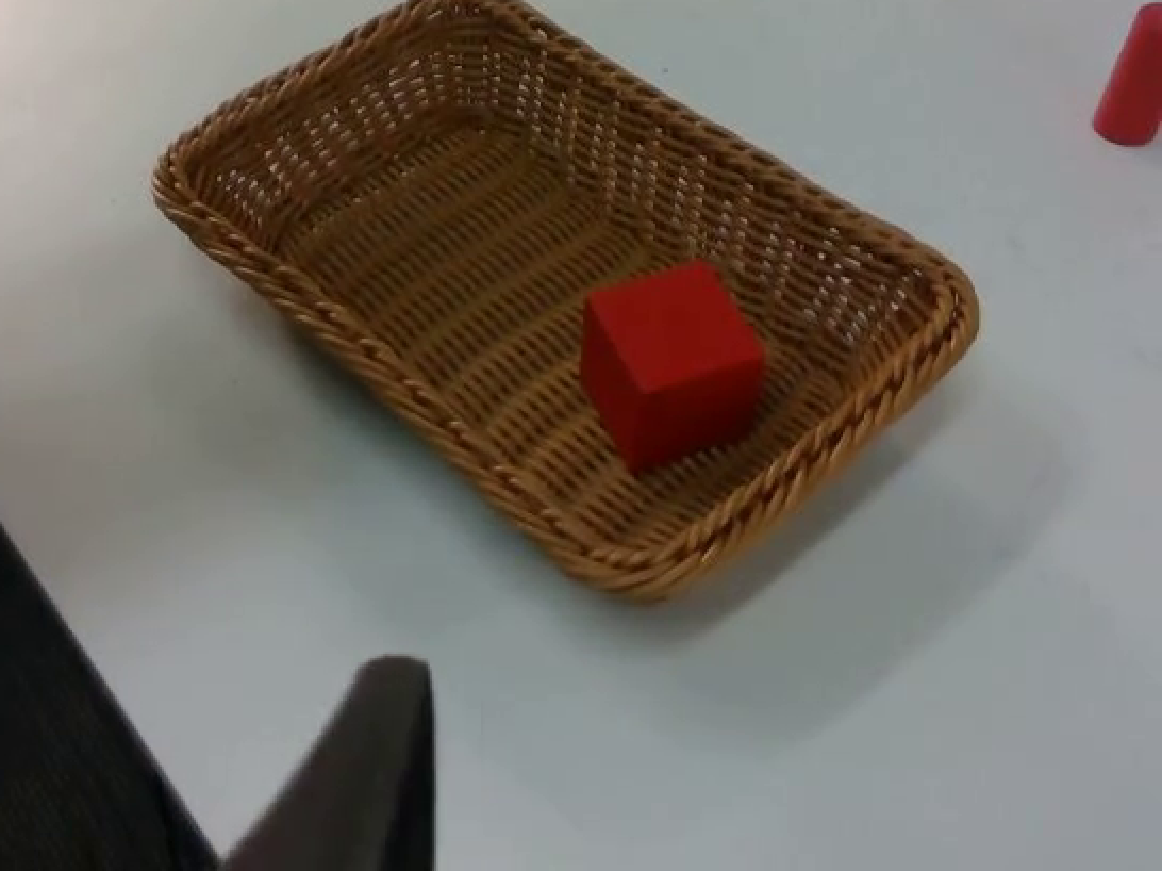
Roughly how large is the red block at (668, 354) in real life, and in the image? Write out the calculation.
Actual span ≈ 6.6 cm
Opposite edges: (643, 278), (700, 447)
Span in pixels = sqrt((700 - 643)^2 + (447 - 278)^2) = 178 px
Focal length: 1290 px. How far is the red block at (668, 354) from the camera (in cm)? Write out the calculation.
Depth = focal length * actual span / span in pixels = 1290 * 6.6 / 178 = 47.8 cm
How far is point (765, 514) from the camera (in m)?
0.407
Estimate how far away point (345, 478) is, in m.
0.493
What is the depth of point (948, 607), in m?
0.451
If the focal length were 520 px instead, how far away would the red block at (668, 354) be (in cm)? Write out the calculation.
Depth = focal length * actual span / span in pixels = 520 * 6.6 / 178 = 19.3 cm
